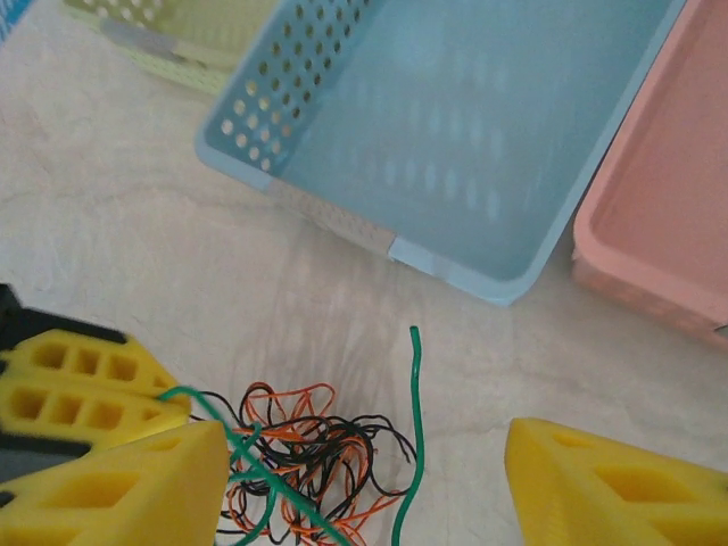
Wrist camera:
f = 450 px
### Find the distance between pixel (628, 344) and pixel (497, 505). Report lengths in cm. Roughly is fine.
Close to 11 cm.

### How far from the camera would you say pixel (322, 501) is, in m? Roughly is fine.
Roughly 0.27 m.

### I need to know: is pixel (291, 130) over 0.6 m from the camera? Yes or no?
No

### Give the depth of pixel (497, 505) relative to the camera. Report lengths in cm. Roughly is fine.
Roughly 24 cm.

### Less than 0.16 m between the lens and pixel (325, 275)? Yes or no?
No

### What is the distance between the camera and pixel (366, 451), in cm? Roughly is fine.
26 cm.

